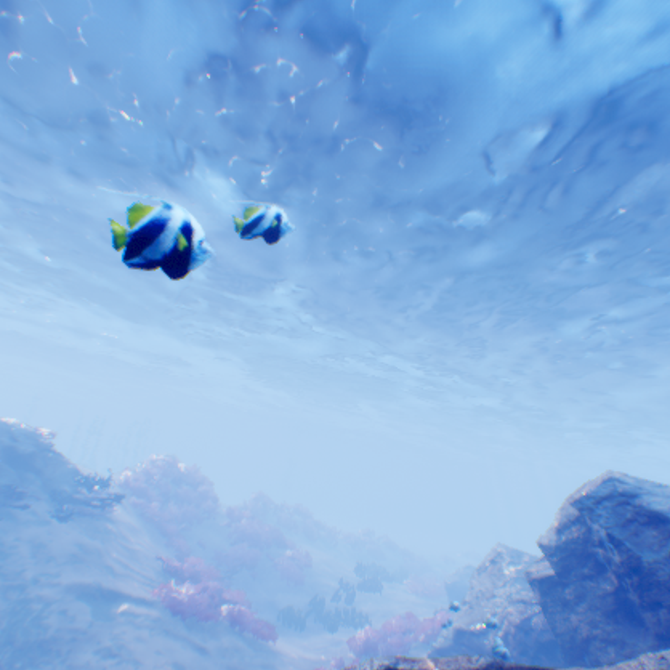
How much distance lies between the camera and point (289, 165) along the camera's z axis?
14.7 metres

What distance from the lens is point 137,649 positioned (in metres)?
10.6

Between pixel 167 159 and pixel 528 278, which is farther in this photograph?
pixel 528 278

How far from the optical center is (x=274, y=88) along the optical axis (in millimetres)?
12073

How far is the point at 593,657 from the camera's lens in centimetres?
767

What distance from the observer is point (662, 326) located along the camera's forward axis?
2040 centimetres

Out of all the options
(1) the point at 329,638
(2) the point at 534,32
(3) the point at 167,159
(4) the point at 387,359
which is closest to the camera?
(2) the point at 534,32

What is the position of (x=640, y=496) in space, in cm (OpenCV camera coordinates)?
(438, 233, 705)

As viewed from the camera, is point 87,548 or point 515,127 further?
point 87,548

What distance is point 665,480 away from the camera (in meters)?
68.7

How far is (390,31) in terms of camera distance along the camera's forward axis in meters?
10.1

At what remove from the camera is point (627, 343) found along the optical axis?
22.9 metres

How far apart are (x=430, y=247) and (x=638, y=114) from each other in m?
7.69

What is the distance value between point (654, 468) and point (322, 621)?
56.9m

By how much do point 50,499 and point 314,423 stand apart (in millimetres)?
60596

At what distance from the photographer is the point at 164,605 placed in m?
12.3

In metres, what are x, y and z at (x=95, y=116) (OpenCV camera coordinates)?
(-6.28, -5.67, 14.25)

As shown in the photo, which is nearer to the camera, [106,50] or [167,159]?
[106,50]

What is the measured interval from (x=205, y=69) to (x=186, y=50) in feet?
1.79

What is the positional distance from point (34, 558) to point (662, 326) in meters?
22.7

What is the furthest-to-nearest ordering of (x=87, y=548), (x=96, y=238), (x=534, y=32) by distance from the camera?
(x=96, y=238) > (x=87, y=548) > (x=534, y=32)

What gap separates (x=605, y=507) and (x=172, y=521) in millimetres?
17764

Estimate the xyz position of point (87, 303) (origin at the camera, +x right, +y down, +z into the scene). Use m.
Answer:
(-15.19, -1.75, 32.30)
